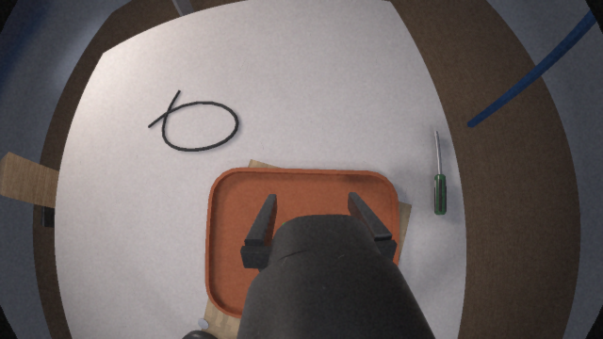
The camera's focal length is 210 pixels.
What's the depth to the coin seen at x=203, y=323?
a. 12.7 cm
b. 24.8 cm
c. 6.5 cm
b
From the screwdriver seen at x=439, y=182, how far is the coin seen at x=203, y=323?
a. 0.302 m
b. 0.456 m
b
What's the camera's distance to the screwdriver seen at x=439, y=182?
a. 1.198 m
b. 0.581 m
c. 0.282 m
c
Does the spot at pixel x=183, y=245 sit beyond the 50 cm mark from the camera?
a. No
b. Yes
a
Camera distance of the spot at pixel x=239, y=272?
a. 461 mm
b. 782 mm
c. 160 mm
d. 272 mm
d
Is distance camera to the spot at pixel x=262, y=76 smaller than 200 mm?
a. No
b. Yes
a
